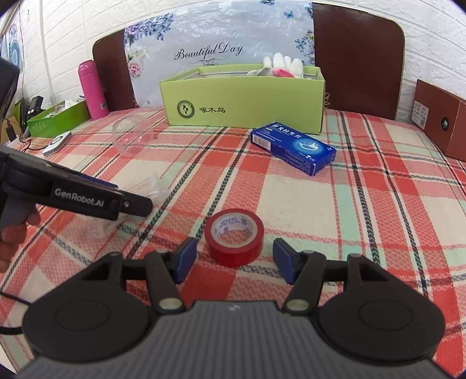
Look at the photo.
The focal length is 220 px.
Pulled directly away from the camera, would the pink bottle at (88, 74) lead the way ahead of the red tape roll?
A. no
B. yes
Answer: B.
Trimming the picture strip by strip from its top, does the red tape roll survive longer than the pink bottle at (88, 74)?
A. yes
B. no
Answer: A.
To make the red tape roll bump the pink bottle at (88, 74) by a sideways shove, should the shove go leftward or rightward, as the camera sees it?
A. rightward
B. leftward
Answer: B.
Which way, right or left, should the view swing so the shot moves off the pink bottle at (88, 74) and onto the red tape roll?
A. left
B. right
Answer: B.
